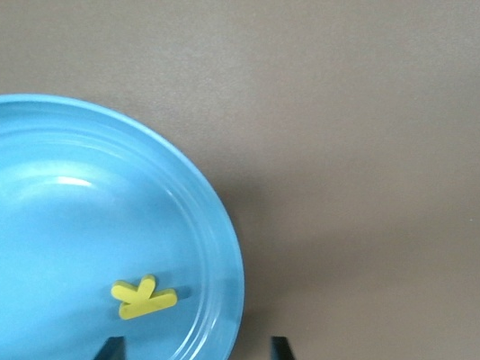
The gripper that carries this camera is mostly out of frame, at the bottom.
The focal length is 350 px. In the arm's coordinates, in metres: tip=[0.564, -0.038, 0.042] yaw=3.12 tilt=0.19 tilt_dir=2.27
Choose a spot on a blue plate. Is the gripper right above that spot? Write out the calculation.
Blue plate: pixel (19, 224)
Where the gripper would land: (193, 313)
Error right in the image ≈ -0.088 m
Error up in the image ≈ 0.056 m
Image right, in the arm's axes = (cos(yaw), sin(yaw)) = (cos(3.12), sin(3.12)) = (-1.000, 0.022)
Image up, in the arm's axes = (-sin(yaw), cos(yaw)) = (-0.022, -1.000)
Move = error right * image right + error up * image up = -0.088 * (-1.000, 0.022) + 0.056 * (-0.022, -1.000) = (0.087, -0.058) m
Goal = tip + move = (0.564, -0.038) + (0.087, -0.058) = (0.651, -0.096) m
Distance to move = sqrt(0.087^2 + (-0.058)^2) = 0.105 m
Lined up (within 0.02 m)? 0.105 >= 0.02, so no
